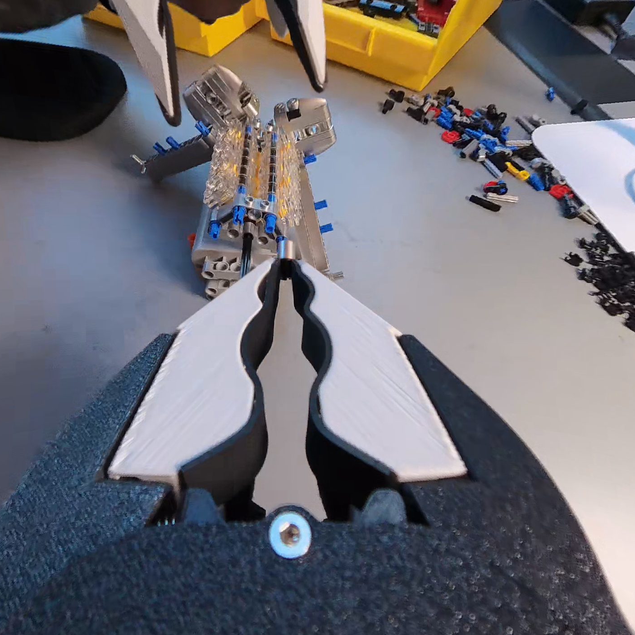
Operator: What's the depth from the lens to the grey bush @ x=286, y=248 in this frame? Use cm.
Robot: 14.5cm
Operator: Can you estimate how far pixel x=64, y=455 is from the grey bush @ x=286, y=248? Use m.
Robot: 0.102m
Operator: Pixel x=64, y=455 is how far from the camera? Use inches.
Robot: 2.5in
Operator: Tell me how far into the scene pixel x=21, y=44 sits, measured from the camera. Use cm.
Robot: 32.4cm
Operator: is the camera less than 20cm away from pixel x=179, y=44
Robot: nope
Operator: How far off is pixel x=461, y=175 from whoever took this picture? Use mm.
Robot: 311mm
